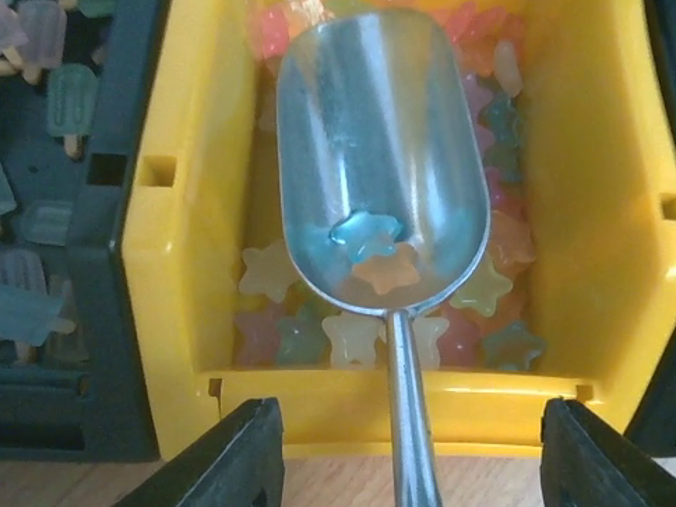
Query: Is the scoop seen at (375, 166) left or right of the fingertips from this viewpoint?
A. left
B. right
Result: A
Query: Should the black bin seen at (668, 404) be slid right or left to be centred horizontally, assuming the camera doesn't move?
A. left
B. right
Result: A
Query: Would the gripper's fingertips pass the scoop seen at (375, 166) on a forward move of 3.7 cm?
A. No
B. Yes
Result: A
